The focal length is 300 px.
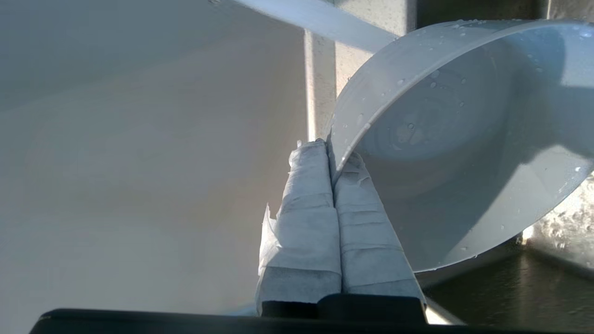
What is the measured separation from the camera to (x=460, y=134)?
0.560ft

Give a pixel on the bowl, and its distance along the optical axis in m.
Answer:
(464, 148), 0.175 m

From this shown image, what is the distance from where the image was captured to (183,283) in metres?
0.460

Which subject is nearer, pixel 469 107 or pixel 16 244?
pixel 469 107

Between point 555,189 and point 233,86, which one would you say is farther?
point 233,86

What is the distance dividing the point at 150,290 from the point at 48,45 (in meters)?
0.344

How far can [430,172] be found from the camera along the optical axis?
18.0cm

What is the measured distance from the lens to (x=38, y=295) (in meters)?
0.381

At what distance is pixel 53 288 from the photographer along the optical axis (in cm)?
38.6

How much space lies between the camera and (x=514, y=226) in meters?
0.164

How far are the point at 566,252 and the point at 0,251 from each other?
706 mm

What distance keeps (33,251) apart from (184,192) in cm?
19.1

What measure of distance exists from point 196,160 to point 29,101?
0.197 metres

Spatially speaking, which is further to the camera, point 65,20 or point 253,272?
point 253,272

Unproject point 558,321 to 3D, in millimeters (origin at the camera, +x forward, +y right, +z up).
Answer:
(297, 262, -153)

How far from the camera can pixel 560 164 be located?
14.9 centimetres

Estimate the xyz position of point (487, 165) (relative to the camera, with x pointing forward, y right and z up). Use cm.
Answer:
(17.5, 11.2, 0.2)

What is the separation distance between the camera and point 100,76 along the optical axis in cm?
36.0
